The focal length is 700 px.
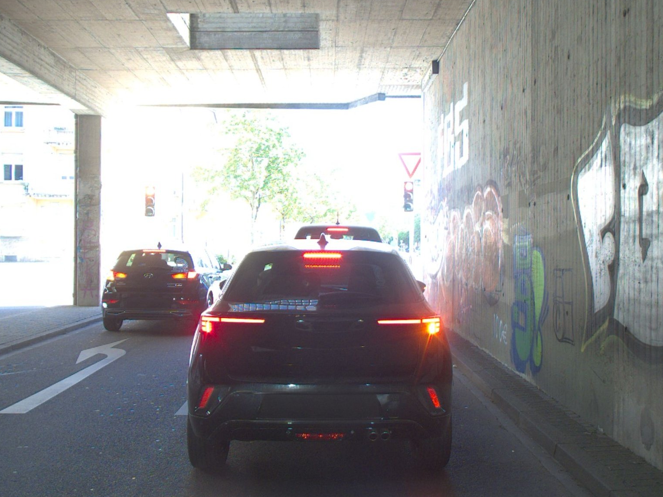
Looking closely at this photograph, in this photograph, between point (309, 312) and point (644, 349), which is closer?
point (309, 312)

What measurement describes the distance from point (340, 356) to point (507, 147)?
5.13 meters

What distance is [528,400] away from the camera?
6.53m

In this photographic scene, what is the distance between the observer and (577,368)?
609 centimetres

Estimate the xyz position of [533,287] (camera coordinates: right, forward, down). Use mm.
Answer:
(2164, 7430, 399)

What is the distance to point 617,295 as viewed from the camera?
532 cm

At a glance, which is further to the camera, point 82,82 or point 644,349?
point 82,82

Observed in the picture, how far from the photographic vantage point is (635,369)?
5005 mm

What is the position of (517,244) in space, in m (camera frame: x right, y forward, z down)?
(2.17, 8.11, -0.05)

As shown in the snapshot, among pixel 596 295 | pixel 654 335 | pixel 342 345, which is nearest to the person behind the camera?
pixel 342 345

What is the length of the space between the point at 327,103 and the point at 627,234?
1313 cm

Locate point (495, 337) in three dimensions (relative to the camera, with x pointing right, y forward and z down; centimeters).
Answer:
(216, 914, 112)

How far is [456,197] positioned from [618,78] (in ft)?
21.3

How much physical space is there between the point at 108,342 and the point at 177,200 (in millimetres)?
50198

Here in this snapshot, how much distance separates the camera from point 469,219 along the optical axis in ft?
35.5

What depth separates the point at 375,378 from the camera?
4257 millimetres

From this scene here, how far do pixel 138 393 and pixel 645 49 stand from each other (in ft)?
18.0

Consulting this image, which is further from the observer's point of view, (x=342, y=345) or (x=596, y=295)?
(x=596, y=295)

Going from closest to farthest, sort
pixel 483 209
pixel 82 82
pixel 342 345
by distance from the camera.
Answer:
pixel 342 345 < pixel 483 209 < pixel 82 82

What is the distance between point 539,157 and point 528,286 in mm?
1364

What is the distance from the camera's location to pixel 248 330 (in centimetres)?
430

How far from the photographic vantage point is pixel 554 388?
22.5 feet

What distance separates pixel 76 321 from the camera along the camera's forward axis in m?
12.8
